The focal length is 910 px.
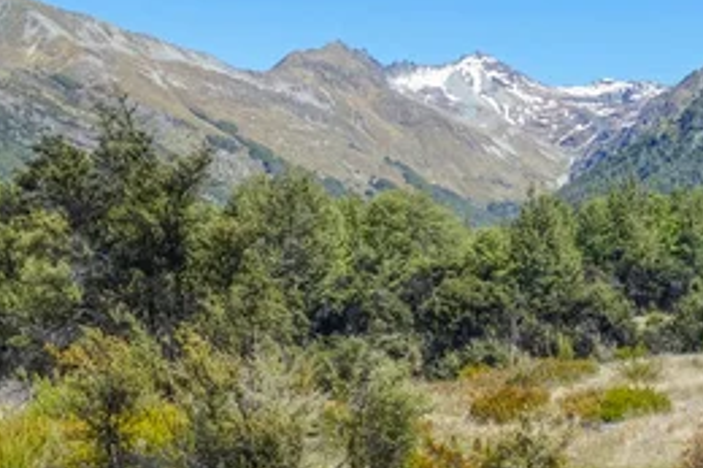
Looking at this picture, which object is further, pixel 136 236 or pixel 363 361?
pixel 136 236

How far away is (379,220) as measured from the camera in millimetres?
66439

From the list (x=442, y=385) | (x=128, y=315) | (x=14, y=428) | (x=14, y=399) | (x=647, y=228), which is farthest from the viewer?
(x=647, y=228)

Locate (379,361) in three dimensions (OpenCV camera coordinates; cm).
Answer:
(32, 137, 975)

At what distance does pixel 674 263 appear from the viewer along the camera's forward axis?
5924 centimetres

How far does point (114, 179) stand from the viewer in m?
17.8

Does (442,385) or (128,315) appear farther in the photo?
(442,385)

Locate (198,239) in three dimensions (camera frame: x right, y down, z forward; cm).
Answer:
(-244, 13, 1586)

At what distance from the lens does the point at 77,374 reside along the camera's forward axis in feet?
29.4

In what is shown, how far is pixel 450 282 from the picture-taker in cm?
5194

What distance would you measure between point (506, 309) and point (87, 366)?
43.2 metres

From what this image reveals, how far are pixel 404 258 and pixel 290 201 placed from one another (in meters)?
10.6

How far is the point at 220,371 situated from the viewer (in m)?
8.78

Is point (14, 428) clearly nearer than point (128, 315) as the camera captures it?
Yes

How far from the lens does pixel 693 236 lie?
6221 centimetres

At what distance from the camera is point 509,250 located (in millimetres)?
53868

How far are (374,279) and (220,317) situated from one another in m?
41.6

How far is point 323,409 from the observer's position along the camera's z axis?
367 inches

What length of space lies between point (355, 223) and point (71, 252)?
169 feet

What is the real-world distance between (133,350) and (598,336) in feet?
141

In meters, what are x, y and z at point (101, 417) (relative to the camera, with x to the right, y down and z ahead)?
(-2.26, 1.73, 8.87)

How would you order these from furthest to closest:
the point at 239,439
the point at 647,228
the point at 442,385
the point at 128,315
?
1. the point at 647,228
2. the point at 442,385
3. the point at 128,315
4. the point at 239,439

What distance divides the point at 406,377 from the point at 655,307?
53.7m
